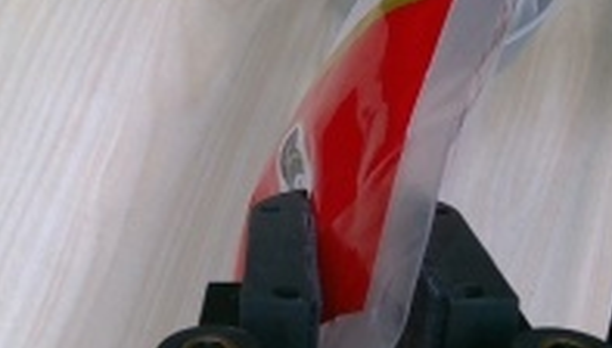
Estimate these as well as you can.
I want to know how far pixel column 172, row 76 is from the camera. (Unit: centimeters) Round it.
Around 36 centimeters
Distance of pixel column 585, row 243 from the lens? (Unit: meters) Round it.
Around 0.35 meters
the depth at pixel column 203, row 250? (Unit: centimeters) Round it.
Around 33 centimeters
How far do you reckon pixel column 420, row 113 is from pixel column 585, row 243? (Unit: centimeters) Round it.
Around 30 centimeters
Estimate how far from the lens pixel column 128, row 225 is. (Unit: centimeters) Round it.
Around 33 centimeters
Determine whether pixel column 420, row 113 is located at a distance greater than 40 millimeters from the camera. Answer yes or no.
Yes
